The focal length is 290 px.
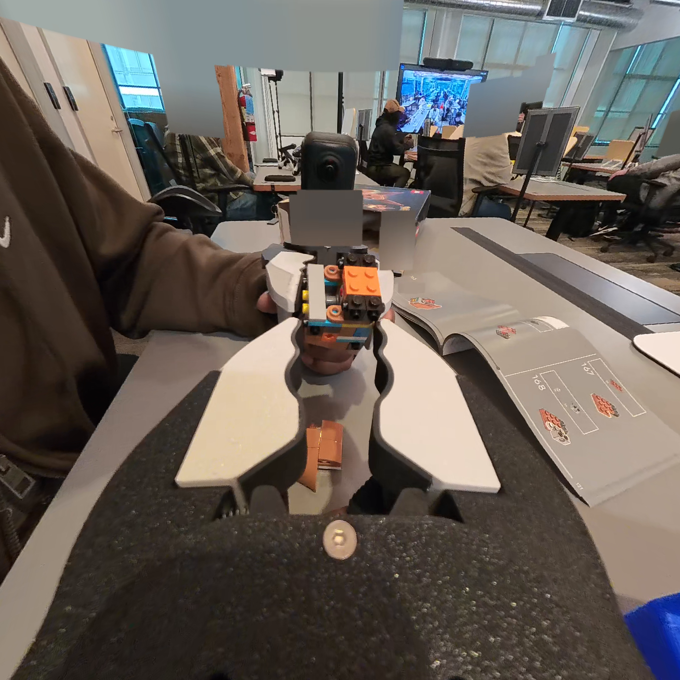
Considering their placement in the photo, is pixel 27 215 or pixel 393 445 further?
pixel 27 215

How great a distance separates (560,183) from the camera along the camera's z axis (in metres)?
2.320

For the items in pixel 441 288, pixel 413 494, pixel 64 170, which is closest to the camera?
pixel 413 494

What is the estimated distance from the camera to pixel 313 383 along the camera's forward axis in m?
0.271

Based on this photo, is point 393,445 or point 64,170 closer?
point 393,445

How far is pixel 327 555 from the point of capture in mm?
48

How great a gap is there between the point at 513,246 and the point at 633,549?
565 millimetres

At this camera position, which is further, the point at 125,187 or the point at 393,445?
the point at 125,187

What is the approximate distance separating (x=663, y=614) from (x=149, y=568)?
0.180 m

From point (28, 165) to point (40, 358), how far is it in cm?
13.4

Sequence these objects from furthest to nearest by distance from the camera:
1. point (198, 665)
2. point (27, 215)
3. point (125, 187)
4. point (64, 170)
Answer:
point (125, 187) → point (64, 170) → point (27, 215) → point (198, 665)

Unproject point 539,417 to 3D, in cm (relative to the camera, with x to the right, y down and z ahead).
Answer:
(15.7, 6.1, 22.5)

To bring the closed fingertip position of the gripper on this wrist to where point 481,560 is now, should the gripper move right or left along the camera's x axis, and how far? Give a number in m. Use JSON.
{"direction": "right", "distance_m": 0.024}

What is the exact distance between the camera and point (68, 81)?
235.1 cm

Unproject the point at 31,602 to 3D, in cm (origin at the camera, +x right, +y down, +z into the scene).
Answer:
(-15.6, 13.2, 14.4)

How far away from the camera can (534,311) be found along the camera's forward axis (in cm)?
39.0

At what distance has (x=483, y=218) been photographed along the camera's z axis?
2.525 ft

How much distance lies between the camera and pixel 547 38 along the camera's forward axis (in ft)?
16.368

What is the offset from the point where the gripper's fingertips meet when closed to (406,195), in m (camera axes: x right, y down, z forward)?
(0.147, -0.310, 0.483)

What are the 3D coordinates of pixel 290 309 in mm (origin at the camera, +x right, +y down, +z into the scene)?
(-25, -15, 142)

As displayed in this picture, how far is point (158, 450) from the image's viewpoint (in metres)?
0.068

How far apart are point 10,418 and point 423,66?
661.9cm

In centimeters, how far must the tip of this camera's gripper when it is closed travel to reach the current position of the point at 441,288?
33.2

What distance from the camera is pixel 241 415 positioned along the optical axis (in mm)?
78

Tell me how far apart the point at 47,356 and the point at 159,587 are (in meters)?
0.224

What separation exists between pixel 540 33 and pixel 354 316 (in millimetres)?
7964

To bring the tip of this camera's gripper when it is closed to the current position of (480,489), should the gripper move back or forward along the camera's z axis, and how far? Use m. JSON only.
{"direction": "back", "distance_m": 0.082}
